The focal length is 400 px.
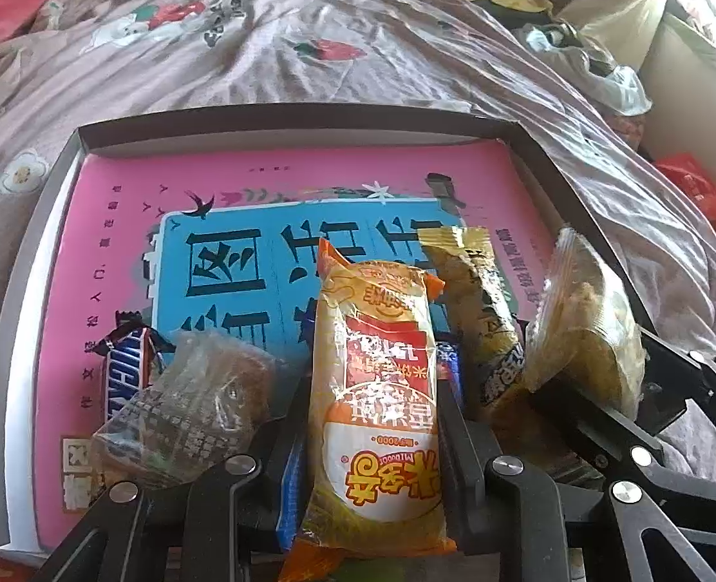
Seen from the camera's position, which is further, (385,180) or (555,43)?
(555,43)

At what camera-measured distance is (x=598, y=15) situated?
1060mm

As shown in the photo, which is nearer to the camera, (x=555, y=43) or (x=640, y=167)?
(x=640, y=167)

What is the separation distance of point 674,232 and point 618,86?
102.2 centimetres

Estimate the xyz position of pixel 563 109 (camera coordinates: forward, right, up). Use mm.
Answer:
(370, 229, 205)

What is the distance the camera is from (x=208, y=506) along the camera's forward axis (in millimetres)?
65

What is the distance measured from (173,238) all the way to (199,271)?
0.026 m

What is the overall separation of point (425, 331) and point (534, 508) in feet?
0.190

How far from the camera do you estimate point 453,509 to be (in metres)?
0.076

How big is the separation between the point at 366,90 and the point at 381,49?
0.111 m

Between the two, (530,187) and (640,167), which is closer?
(530,187)

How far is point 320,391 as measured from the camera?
0.096 metres

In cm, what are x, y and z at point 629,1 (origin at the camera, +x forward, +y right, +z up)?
(94.0, 101.8, 111.1)

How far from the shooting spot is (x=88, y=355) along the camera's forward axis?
143mm

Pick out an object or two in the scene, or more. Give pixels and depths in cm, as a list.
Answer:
- shallow dark-rimmed box [297,120]: 22.8 cm

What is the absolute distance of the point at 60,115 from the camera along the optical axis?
0.214 m

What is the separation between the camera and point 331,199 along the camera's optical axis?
0.215m

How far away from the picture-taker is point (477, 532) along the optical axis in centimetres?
6.5
